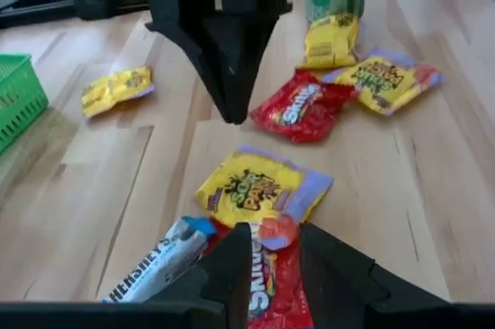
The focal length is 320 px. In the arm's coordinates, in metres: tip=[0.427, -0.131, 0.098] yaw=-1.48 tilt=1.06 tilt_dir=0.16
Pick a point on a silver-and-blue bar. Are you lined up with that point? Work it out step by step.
Silver-and-blue bar: at (154, 268)
Where the gripper would land if lowered vertically: (285, 316)
Offset right in the image ≈ -0.079 m
Offset up in the image ≈ 0.031 m
Image right, in the arm's axes = (cos(yaw), sin(yaw)) = (cos(-1.48), sin(-1.48)) = (0.091, -0.996)
Image up, in the arm's axes = (-sin(yaw), cos(yaw)) = (0.996, 0.091)
Move = offset right × image right + offset up × image up = -0.079 × (0.091, -0.996) + 0.031 × (0.996, 0.091) = (0.024, 0.082) m
New position = tip + move = (0.427, -0.131) + (0.024, 0.082) = (0.451, -0.049) m
Length of the move = √(0.024² + 0.082²) = 0.085 m
Lined up (within 0.02 m)? 0.085 ≥ 0.02, so no
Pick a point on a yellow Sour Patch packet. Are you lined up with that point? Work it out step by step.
Yellow Sour Patch packet: at (258, 189)
Where the gripper would land if lowered vertically: (285, 316)
Offset right in the image ≈ -0.012 m
Offset up in the image ≈ 0.090 m
Image right, in the arm's axes = (cos(yaw), sin(yaw)) = (cos(-1.48), sin(-1.48)) = (0.091, -0.996)
Image up, in the arm's axes = (-sin(yaw), cos(yaw)) = (0.996, 0.091)
Move = offset right × image right + offset up × image up = -0.012 × (0.091, -0.996) + 0.090 × (0.996, 0.091) = (0.089, 0.020) m
New position = tip + move = (0.427, -0.131) + (0.089, 0.020) = (0.516, -0.111) m
Length of the move = √(0.089² + 0.020²) = 0.091 m
Lined up (within 0.02 m)? 0.091 ≥ 0.02, so no
